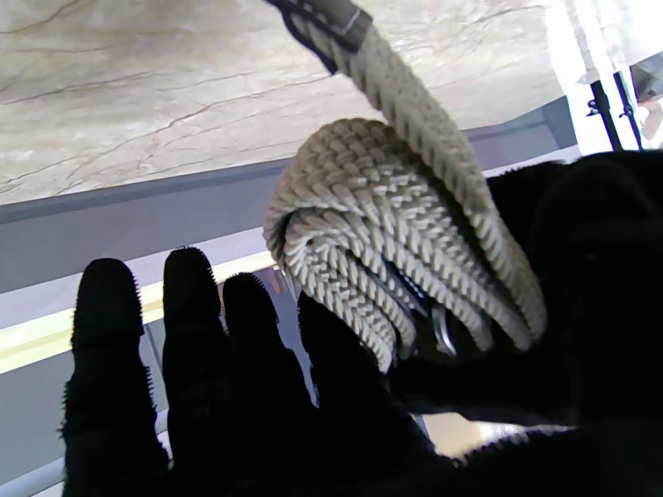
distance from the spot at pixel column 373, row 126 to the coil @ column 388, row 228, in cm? approx 2.1cm
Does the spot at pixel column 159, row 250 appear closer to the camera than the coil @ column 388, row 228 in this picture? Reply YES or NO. NO.
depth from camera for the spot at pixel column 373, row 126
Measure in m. That's 0.077m.
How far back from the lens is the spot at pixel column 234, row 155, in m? Depth: 0.436m.
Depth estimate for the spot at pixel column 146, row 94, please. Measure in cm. The spot at pixel column 146, row 94 sits about 23.7cm away.
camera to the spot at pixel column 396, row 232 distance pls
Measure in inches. The depth is 3.0in.
